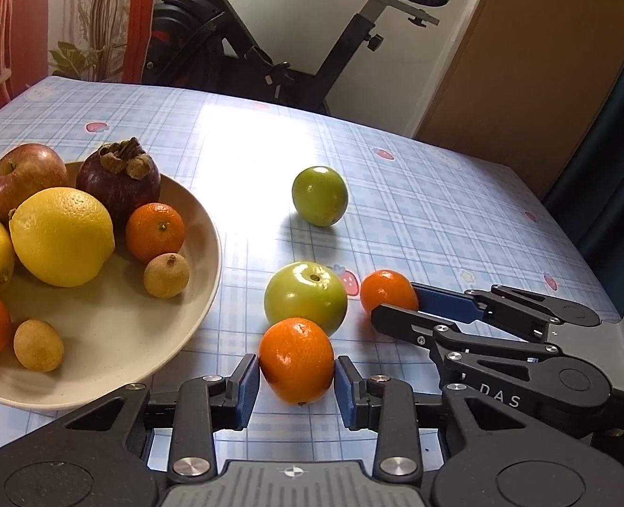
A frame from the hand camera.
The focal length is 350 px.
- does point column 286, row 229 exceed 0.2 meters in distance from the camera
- yes
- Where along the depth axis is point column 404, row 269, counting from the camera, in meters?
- about 0.291 meters
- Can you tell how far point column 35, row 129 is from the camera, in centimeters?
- about 28.5 centimeters
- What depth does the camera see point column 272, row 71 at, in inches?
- about 31.7 inches
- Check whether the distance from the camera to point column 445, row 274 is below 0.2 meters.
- no
